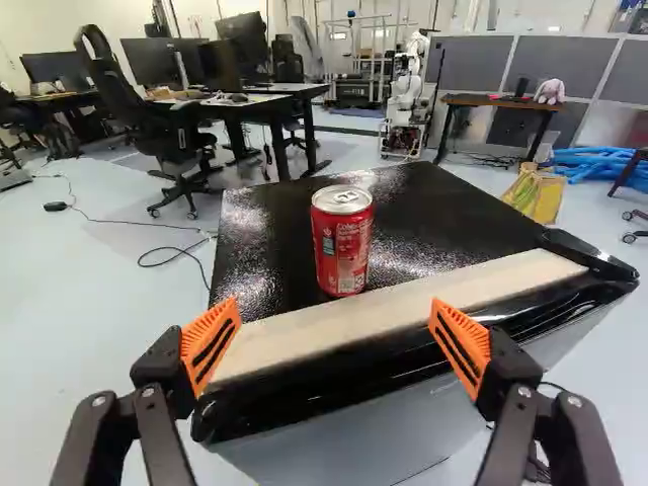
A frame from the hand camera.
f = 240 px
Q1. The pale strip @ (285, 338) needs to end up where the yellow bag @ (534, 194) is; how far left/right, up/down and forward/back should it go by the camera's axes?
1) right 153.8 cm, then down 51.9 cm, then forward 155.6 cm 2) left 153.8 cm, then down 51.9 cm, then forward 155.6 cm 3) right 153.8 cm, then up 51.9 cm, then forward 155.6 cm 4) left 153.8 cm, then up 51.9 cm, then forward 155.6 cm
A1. 3

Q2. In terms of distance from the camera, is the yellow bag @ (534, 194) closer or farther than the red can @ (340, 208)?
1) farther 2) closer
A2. 1

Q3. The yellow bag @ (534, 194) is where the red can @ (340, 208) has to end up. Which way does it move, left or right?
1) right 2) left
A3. 1

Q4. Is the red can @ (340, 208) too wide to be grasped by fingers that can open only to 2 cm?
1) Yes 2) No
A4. 1

